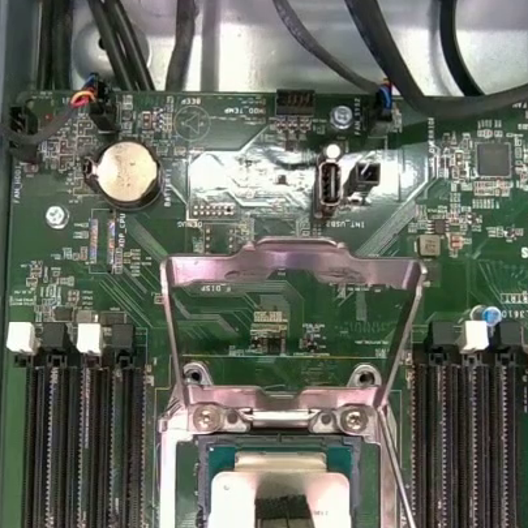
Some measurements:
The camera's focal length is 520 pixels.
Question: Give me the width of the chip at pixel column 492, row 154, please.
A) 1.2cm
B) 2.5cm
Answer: A

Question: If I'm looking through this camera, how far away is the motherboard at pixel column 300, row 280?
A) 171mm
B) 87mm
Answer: A

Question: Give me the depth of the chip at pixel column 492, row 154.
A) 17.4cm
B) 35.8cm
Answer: A

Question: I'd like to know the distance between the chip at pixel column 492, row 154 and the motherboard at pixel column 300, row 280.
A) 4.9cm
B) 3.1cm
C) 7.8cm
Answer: C

